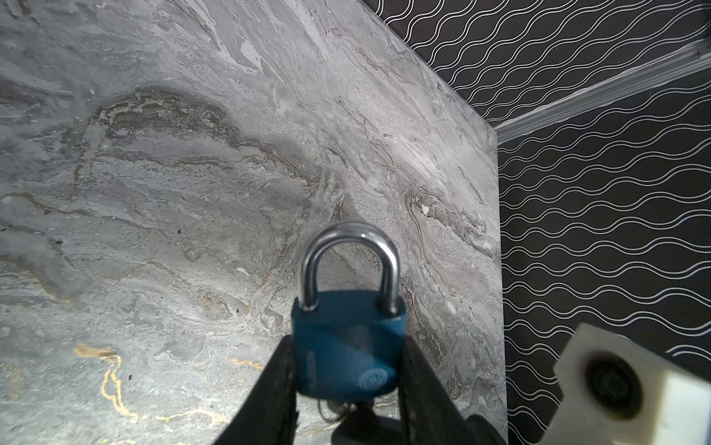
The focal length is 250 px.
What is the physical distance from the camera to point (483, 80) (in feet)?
1.995

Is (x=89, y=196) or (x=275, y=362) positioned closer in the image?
(x=275, y=362)

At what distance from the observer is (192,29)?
0.275 meters

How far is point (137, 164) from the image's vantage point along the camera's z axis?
0.228m

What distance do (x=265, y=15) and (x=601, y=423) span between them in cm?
44.6

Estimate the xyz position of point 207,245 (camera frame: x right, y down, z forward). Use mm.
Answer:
(-143, 35, 251)

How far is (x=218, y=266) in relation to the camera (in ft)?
0.834

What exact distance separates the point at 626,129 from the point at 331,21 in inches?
25.32

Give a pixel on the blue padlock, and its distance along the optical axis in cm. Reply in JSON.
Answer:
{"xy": [343, 331], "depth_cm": 7.8}

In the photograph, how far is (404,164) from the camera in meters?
0.452

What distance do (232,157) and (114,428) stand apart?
236 mm

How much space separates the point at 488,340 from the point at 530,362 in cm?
12.2

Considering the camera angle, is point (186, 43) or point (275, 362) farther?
point (186, 43)

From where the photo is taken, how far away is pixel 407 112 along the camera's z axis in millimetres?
481

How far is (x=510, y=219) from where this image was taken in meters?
0.668

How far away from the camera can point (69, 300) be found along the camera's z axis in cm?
19.1

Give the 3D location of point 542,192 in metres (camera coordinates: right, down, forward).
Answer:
(0.485, -0.036, 0.624)

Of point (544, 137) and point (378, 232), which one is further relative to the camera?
point (544, 137)
